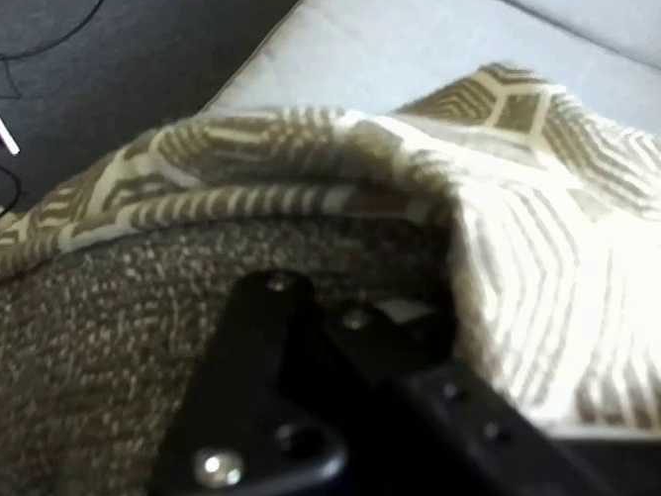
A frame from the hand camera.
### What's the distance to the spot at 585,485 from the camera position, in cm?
Around 7.7cm

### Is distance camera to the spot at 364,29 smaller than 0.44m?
No

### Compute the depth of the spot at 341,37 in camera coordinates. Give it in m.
Around 0.748m

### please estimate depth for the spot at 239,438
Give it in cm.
Around 9.3cm

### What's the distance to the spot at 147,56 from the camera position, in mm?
Around 1284mm

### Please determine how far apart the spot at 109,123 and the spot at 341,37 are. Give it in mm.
Around 582mm

